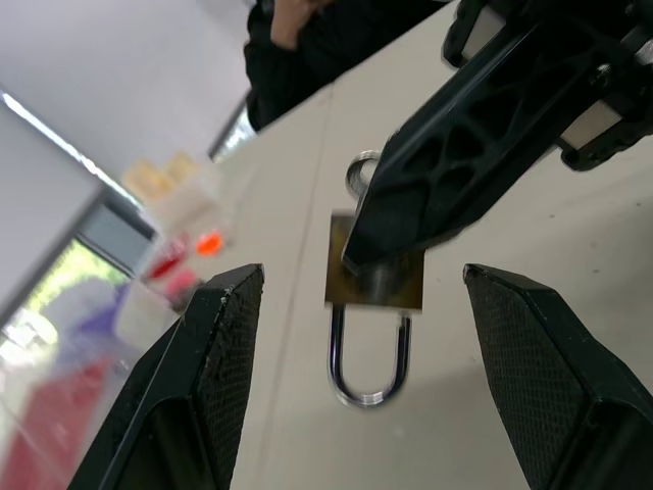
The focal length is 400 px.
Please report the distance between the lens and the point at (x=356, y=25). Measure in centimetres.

Looks like 84.3 cm.

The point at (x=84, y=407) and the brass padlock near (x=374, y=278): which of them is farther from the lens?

The point at (x=84, y=407) is the more distant one.

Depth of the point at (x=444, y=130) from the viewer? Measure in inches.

3.4 in or so.

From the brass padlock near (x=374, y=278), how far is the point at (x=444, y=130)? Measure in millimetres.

That's roughly 40 mm.

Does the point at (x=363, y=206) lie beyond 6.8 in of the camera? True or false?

False

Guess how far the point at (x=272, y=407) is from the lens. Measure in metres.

Somewhere near 0.258 m.

